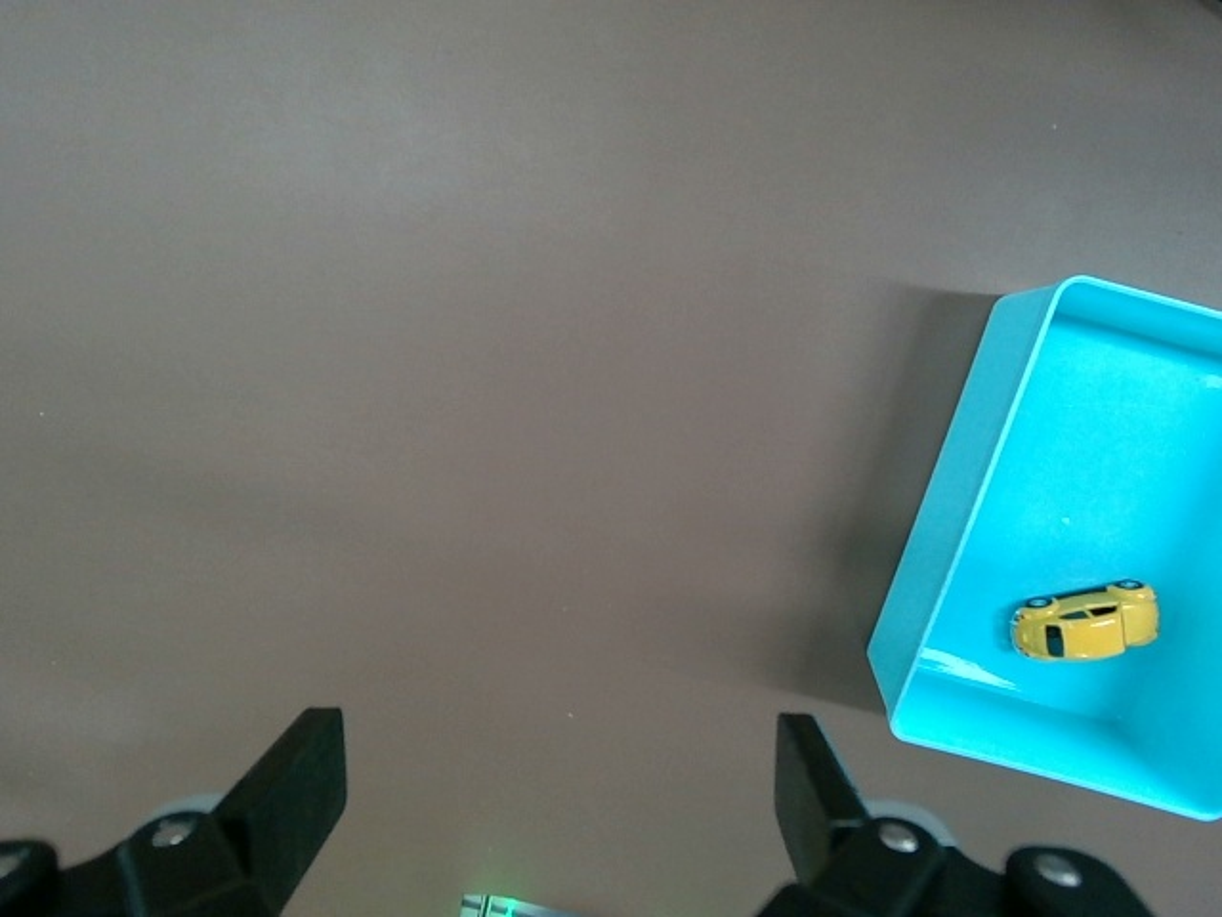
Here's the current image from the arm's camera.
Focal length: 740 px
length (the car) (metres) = 0.105
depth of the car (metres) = 0.547
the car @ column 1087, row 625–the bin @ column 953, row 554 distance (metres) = 0.177
